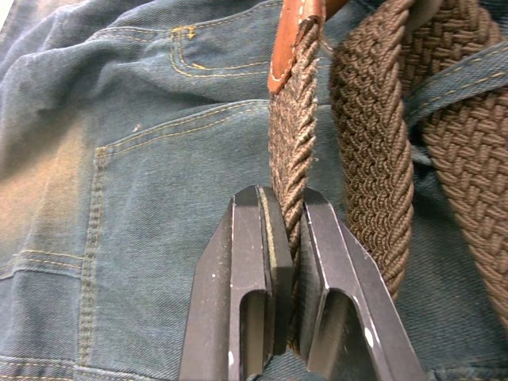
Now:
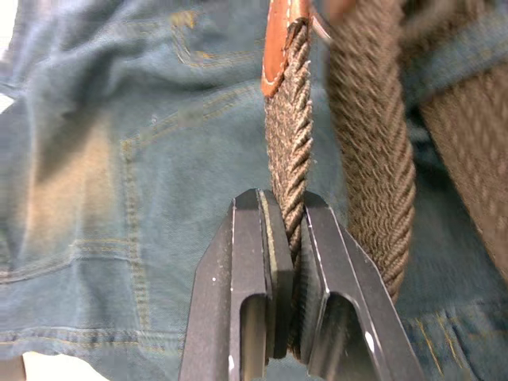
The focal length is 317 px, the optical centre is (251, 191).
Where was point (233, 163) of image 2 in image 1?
[215, 183]
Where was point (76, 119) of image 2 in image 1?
[52, 119]
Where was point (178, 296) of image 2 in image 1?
[129, 326]
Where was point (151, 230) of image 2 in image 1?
[112, 247]
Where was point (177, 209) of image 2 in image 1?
[145, 227]
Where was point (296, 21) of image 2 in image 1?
moved
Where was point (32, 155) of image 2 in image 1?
out of view
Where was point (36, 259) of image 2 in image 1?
out of view
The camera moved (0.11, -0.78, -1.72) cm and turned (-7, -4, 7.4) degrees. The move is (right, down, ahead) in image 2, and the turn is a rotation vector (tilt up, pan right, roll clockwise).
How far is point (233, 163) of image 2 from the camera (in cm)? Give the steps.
In image 1: (215, 183)
Lens distortion: small
Corrected for the turn = (215, 183) rotated by (7, 4, -7.4) degrees = (234, 147)
Shift in y = 147 - 163 = -16 px
Pixels from centre = 147 - 191 = -44 px
Depth = (focal length * move down - pixels from centre * move ahead) / shift = (317 * (-0.78) - (-44) * (-1.72)) / (-16) = (-247.26 - 75.68) / (-16) = -322.94 / (-16) = 20.2 cm
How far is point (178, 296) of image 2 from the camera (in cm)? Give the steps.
In image 1: (129, 326)
Lens distortion: small
Corrected for the turn = (129, 326) rotated by (7, 4, -7.4) degrees = (173, 292)
Shift in x = 173 - 178 = -5 px, too small to triangulate
Estimated depth: about 22.3 cm
